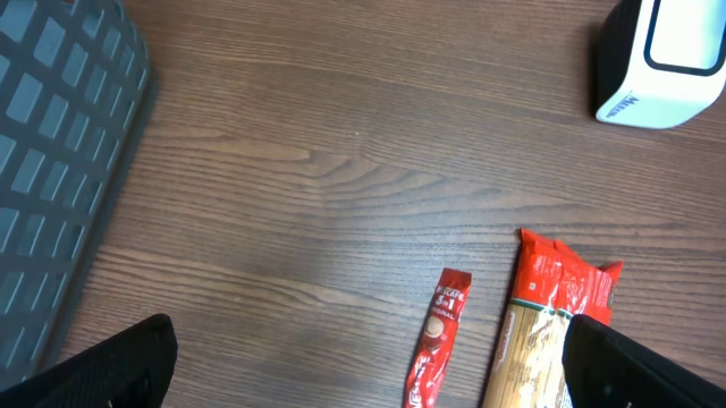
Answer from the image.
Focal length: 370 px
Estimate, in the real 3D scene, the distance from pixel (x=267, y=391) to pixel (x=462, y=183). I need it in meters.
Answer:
0.255
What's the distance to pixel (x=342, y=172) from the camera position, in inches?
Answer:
13.8
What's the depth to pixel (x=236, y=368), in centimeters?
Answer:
31.0
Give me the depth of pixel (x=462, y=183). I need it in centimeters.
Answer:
35.5
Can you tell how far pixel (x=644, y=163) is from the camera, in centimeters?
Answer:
37.0
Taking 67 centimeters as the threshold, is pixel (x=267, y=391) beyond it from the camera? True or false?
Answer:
False
